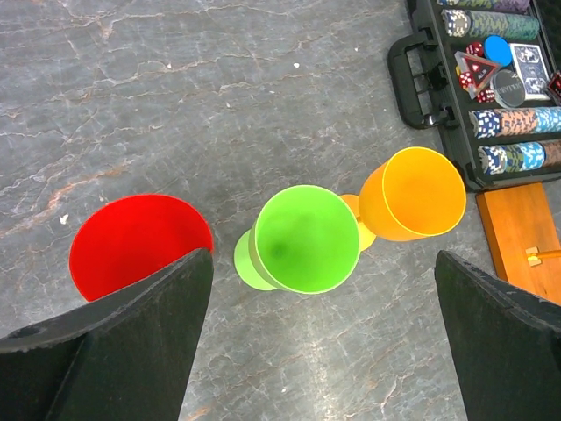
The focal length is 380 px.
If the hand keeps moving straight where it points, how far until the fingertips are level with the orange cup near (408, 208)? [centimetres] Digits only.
17.8
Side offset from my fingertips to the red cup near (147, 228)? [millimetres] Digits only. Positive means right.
-129
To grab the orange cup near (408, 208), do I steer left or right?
right
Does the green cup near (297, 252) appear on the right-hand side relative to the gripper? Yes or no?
No
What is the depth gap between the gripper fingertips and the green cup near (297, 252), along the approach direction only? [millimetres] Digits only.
128
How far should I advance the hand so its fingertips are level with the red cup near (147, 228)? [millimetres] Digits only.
84
